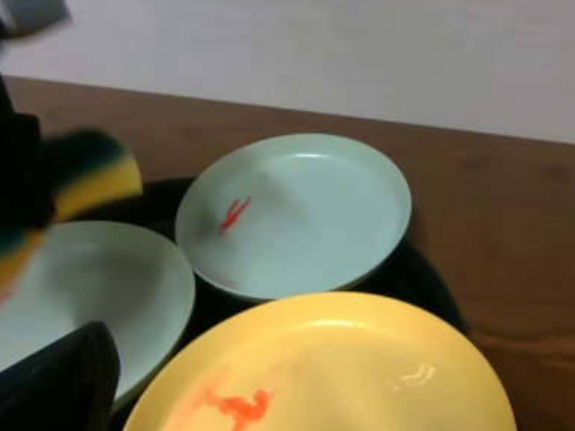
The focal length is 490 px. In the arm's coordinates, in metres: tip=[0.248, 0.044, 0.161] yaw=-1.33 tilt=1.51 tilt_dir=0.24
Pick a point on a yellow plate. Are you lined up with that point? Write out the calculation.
Yellow plate: at (328, 370)
Going straight down, the gripper lands: below the picture
Error right in the picture ≈ -0.004 m
Error up in the picture ≈ 0.122 m
Picture right, in the arm's axes = (cos(yaw), sin(yaw)) = (cos(-1.33), sin(-1.33)) = (0.238, -0.971)
Picture up, in the arm's axes = (-sin(yaw), cos(yaw)) = (0.971, 0.238)
Move = error right · picture right + error up · picture up = -0.004 · (0.238, -0.971) + 0.122 · (0.971, 0.238) = (0.118, 0.033) m
Target = tip + move = (0.248, 0.044) + (0.118, 0.033) = (0.366, 0.077) m
Length of the move = √(0.118² + 0.033²) = 0.123 m
Lined up (within 0.02 m)? 0.123 ≥ 0.02, so no
